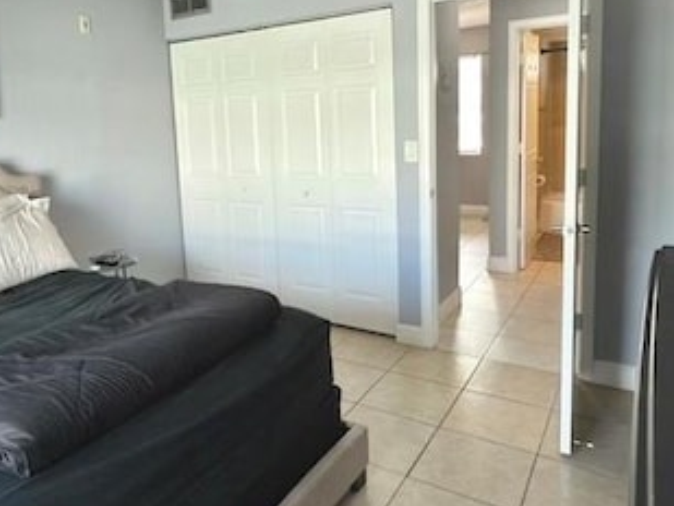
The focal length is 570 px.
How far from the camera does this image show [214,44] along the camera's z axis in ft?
12.5

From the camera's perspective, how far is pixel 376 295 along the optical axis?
376 cm

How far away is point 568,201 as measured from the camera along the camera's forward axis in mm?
2391

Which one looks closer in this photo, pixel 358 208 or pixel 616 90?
pixel 616 90

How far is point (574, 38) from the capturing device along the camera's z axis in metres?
2.30

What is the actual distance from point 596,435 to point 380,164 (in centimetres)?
173

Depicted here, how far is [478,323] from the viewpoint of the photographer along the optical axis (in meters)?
4.03

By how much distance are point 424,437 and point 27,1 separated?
3175 mm

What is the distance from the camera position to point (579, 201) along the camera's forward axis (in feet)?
7.95

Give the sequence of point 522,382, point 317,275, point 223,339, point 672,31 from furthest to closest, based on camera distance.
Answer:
point 317,275, point 522,382, point 672,31, point 223,339

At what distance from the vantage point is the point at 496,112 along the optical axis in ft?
16.1

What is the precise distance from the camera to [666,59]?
2733 mm

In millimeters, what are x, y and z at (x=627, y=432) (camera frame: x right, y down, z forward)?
(1225, 749, 2794)

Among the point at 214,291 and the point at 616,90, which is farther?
the point at 616,90

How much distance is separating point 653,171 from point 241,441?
2.32m

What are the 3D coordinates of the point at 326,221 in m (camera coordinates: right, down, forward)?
(-0.10, -0.23, 3.80)

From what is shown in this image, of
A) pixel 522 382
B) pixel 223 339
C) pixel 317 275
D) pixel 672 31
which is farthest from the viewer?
pixel 317 275

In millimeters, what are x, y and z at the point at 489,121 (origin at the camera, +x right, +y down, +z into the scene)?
(1274, -1177, 5021)

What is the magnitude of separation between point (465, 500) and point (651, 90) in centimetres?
200

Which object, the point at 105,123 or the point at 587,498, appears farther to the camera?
the point at 105,123

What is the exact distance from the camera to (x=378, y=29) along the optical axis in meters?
3.27

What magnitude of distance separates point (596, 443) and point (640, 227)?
103 cm

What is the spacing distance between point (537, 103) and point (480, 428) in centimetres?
400
